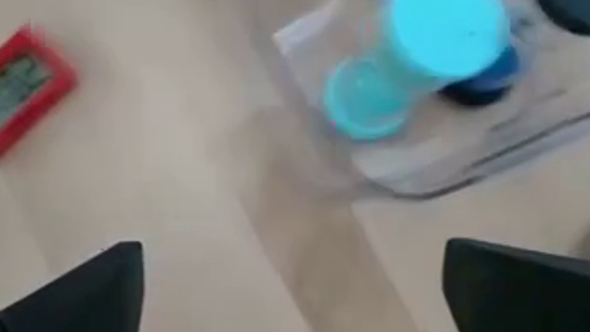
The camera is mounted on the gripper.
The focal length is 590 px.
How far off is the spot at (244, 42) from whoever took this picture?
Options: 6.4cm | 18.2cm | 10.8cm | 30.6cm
30.6cm
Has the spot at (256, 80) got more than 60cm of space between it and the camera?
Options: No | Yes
No
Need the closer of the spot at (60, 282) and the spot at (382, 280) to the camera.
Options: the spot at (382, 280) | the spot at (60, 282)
the spot at (60, 282)
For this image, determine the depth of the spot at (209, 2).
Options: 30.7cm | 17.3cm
30.7cm
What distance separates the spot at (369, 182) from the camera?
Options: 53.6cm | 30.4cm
30.4cm
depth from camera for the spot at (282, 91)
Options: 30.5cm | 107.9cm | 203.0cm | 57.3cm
30.5cm
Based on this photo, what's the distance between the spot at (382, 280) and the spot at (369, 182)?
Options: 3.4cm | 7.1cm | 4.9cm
4.9cm
